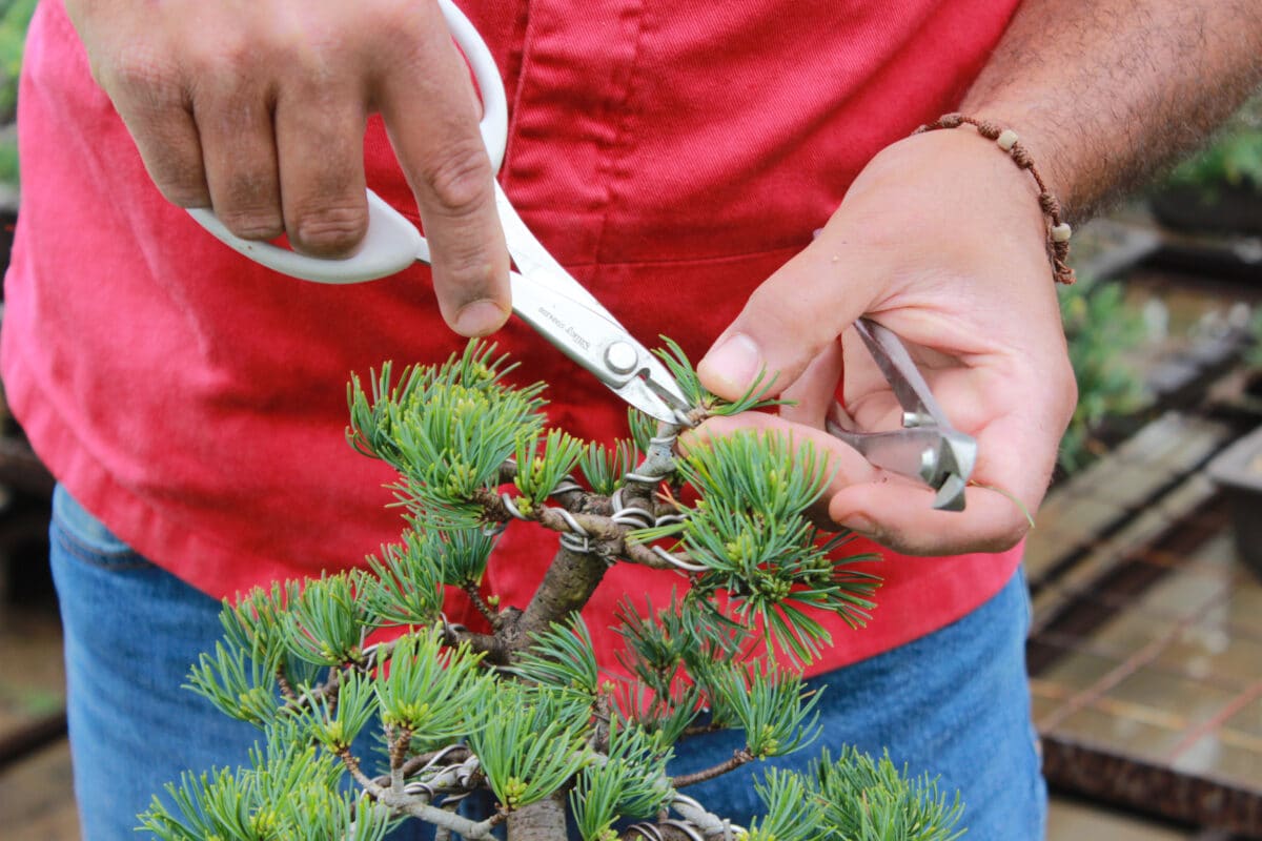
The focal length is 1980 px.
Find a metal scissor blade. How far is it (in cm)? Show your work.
Location: (583, 324)
Opposite edges: (494, 185), (676, 423)
Apparent span = sqrt((676 - 494)^2 + (423 - 185)^2) = 300 px
Physical span ≈ 8.5 cm
Distance = focal length * physical span / apparent span = 1980 * 8.5 / 300 = 56.1 cm
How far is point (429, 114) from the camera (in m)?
0.509
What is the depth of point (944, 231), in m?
0.573
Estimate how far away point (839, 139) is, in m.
0.653
